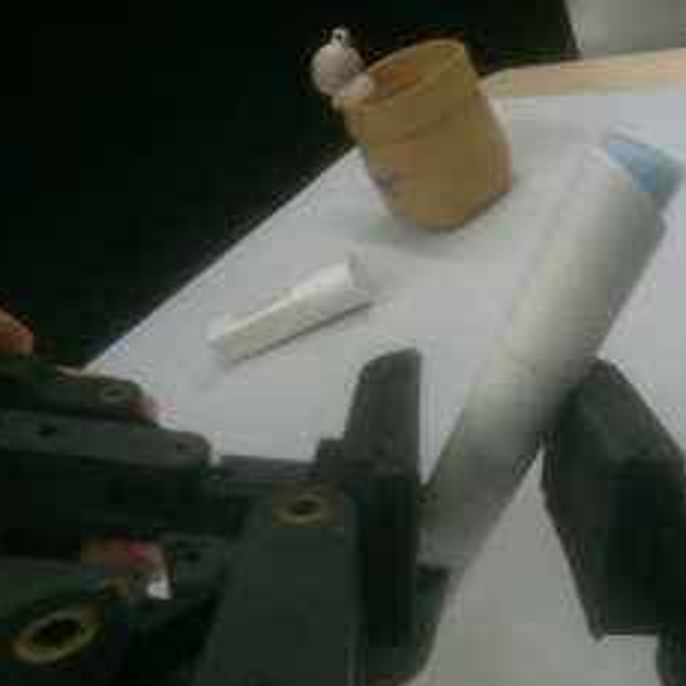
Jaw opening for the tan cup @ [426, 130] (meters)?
0.070 m
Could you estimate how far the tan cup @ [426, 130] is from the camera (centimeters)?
32.0 cm
